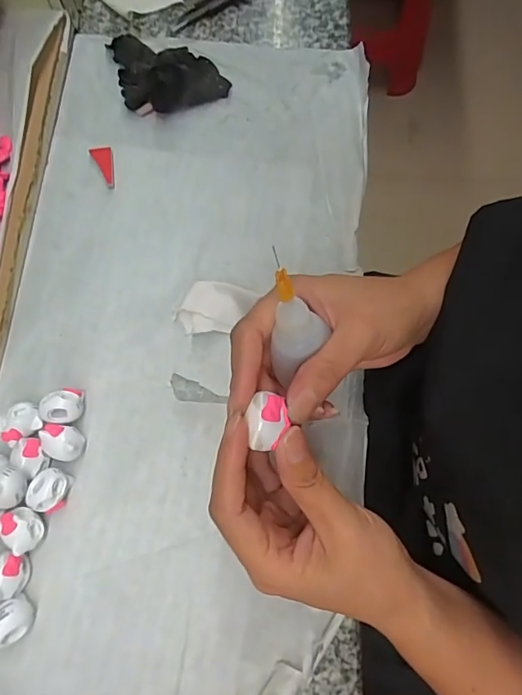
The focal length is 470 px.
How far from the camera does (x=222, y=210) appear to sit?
348 millimetres

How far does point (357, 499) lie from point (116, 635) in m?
0.16

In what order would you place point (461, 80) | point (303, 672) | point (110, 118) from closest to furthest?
1. point (303, 672)
2. point (110, 118)
3. point (461, 80)

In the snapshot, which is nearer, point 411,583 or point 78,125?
point 411,583

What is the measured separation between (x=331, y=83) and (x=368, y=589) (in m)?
0.36

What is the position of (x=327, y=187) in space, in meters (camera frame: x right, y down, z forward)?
(0.050, -0.119, 0.350)

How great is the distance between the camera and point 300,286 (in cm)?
23.0

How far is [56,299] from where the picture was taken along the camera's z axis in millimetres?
328

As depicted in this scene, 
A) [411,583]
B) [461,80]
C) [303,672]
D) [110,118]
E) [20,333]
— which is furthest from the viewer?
[461,80]

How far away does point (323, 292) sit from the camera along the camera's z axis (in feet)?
0.75

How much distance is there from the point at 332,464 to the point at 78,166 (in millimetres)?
286

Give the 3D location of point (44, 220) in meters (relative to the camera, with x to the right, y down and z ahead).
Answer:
(-0.158, -0.093, 0.344)

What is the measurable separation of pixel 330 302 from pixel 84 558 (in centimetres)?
21.1

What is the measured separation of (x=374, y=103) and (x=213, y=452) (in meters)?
1.27

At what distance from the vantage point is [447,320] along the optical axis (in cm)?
26.3

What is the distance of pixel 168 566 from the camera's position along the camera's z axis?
28.2 centimetres

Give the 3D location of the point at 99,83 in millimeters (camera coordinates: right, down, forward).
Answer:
(-130, -213, 380)

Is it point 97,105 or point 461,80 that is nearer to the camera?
point 97,105

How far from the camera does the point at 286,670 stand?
26.3 centimetres

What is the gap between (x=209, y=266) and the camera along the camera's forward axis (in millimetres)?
332

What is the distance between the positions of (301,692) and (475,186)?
4.229 ft

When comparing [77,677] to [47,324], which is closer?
[77,677]

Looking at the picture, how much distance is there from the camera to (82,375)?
0.31 meters
